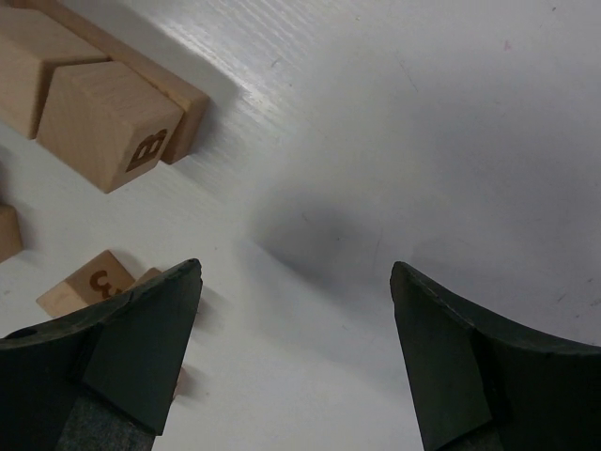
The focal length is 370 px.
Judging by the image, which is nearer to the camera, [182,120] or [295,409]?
[182,120]

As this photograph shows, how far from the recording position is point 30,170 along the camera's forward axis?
0.186 m

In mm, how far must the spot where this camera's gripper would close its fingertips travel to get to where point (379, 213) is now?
42

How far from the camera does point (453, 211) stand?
146 mm

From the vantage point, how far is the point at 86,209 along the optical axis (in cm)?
18.9

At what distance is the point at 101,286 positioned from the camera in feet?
0.616

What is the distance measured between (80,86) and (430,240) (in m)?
0.136

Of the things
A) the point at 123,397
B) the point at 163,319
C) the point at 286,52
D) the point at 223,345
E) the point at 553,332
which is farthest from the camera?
the point at 223,345

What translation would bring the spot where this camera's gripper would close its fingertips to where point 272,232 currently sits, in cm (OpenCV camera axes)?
(-1.1, -1.4, 2.1)

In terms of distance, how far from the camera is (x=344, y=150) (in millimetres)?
145

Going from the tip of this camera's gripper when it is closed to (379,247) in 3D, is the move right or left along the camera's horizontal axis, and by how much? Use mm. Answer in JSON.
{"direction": "right", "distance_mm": 36}

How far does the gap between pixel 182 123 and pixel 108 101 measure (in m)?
0.031

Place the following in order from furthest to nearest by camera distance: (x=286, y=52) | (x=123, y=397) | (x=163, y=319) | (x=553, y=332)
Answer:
(x=553, y=332)
(x=286, y=52)
(x=163, y=319)
(x=123, y=397)

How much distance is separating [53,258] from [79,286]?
0.168 feet

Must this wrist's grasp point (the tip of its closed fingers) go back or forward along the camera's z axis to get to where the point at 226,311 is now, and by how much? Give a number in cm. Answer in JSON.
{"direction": "forward", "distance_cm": 5.0}

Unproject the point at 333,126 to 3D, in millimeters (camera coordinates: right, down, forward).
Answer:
(10, -37, 142)

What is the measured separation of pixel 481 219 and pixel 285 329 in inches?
4.35

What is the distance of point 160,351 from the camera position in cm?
11.1

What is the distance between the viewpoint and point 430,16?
119 mm

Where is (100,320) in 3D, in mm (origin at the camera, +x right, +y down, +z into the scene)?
(-48, 23, 85)

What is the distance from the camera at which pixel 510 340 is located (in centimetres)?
7.1

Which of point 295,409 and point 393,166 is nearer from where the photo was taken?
point 393,166

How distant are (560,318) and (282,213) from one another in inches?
5.02

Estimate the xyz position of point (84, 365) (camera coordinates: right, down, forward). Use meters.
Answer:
(-0.045, 0.029, 0.074)

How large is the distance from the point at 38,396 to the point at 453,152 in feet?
0.446

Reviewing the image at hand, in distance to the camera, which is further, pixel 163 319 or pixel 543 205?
pixel 543 205

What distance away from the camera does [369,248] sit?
0.162 meters
